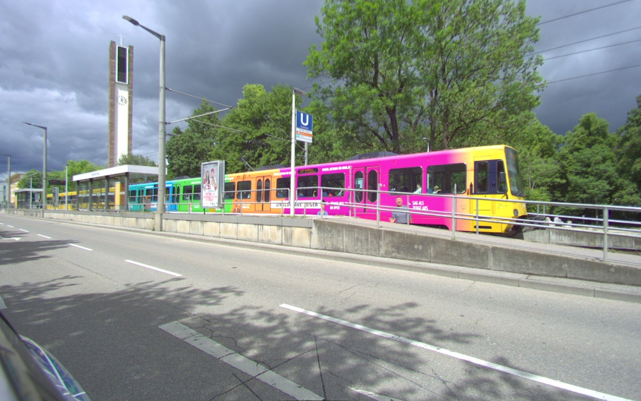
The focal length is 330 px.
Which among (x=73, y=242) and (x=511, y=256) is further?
(x=73, y=242)

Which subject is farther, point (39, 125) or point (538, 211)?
point (39, 125)

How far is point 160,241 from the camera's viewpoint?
42.6ft

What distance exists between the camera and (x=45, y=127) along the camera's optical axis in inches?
1402

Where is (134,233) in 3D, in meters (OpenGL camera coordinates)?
(-9.10, -1.66, -16.76)

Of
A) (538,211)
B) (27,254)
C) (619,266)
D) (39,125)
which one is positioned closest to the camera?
(619,266)

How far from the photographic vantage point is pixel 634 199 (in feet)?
139

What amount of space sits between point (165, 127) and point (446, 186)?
13.8 metres

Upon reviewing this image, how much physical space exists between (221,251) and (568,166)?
60128 millimetres

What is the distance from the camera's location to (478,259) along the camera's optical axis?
6648 millimetres

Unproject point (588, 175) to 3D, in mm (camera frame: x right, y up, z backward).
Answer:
(41580, 3473, -50713)

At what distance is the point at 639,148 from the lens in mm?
43491

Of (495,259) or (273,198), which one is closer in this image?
(495,259)

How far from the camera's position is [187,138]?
34.4m

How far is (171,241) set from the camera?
1306 centimetres

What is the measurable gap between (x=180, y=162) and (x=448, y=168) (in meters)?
27.4

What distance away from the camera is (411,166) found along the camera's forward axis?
1358 centimetres

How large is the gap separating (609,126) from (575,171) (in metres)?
8.32

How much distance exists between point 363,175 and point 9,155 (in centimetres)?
6511

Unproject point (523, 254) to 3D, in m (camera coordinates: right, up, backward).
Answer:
(3.83, -0.98, -6.13)

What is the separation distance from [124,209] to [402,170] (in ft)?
54.9

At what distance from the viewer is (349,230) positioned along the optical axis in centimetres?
872

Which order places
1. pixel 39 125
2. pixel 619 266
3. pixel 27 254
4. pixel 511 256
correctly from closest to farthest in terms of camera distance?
pixel 619 266 → pixel 511 256 → pixel 27 254 → pixel 39 125
